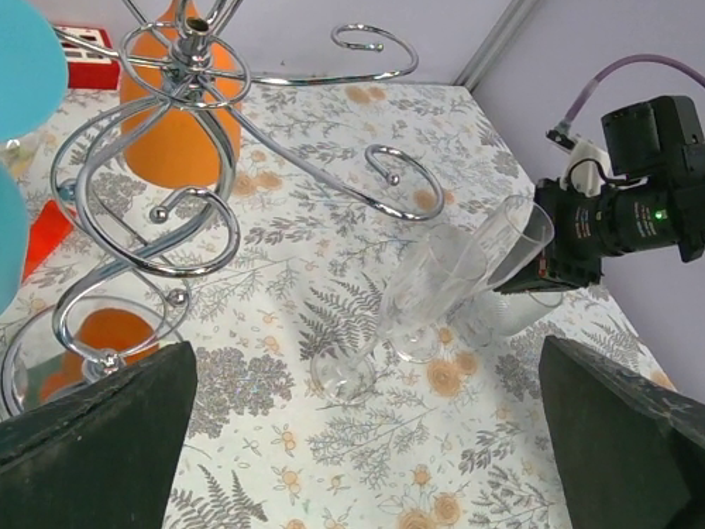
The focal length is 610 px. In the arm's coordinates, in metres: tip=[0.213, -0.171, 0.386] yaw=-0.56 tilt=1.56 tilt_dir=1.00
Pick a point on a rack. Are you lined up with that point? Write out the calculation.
Rack: pixel (188, 88)
Going straight down, the gripper lands: below the picture
Error right in the picture ≈ -0.061 m
Error up in the picture ≈ 0.155 m
Picture right, in the arm's axes = (cos(yaw), sin(yaw)) = (cos(-0.56), sin(-0.56)) = (0.847, -0.531)
Picture up, in the arm's axes = (-sin(yaw), cos(yaw)) = (0.531, 0.847)
Move = error right * picture right + error up * picture up = -0.061 * (0.847, -0.531) + 0.155 * (0.531, 0.847) = (0.031, 0.164) m
Target = tip + move = (0.213, -0.171) + (0.031, 0.164) = (0.244, -0.007) m
Length of the move = sqrt(0.031^2 + 0.164^2) = 0.167 m
Lined up (within 0.02 m)? 0.167 >= 0.02, so no
